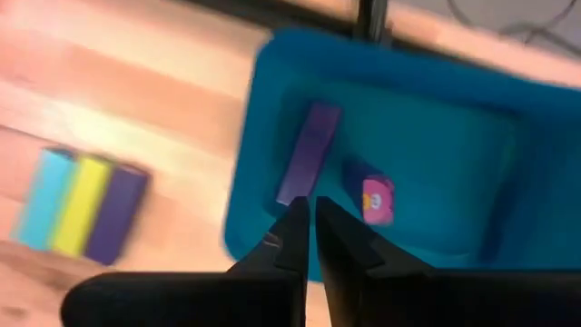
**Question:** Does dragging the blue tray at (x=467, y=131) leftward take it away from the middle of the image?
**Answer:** no

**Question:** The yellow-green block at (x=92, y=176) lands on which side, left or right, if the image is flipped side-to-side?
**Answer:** right

